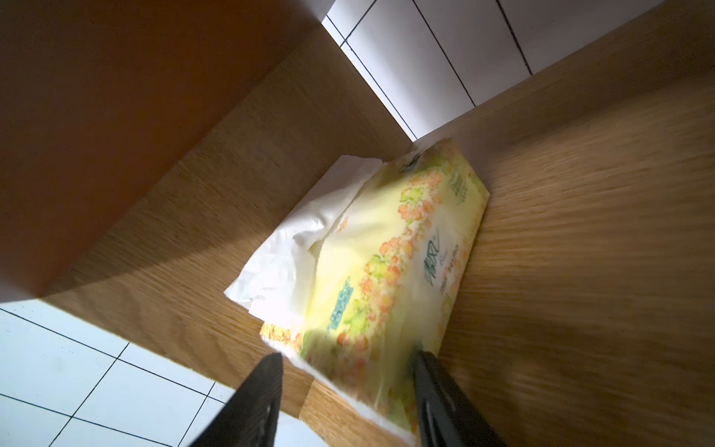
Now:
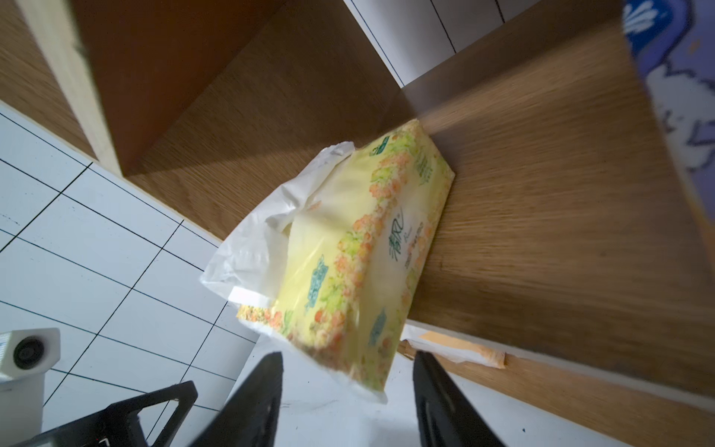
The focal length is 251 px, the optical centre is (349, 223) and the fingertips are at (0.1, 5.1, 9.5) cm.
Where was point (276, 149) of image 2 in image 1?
[264, 231]
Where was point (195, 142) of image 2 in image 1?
[155, 236]
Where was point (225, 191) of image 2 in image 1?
[193, 297]
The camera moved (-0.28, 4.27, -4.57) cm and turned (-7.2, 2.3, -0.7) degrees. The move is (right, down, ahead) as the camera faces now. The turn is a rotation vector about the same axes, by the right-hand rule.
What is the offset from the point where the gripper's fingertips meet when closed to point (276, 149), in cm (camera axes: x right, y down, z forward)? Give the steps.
Match in image 1: (264, 231)
Lens distortion: small, but non-square pixels can throw off triangulation
Estimated depth ≈ 21.6 cm
Right of the camera ≈ -6.3 cm
Down from the camera ≈ -5.9 cm
Offset = (right, down, depth) - fingertips = (-6.3, -5.9, 21.6) - (0.1, 5.1, 9.5) = (-6.4, -11.0, 12.1) cm
Is that point where the fingertips would close? no
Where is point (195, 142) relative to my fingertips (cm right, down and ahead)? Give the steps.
Match in image 1: (155, 236)
Lens distortion: small, but non-square pixels can throw off triangulation
Estimated depth ≈ 18.0 cm
Right of the camera ≈ -11.1 cm
Down from the camera ≈ -5.5 cm
Offset = (right, down, depth) - fingertips = (-11.1, -5.5, 18.0) - (0.1, 5.1, 9.5) = (-11.2, -10.6, 8.5) cm
Is that point where the fingertips would close? no
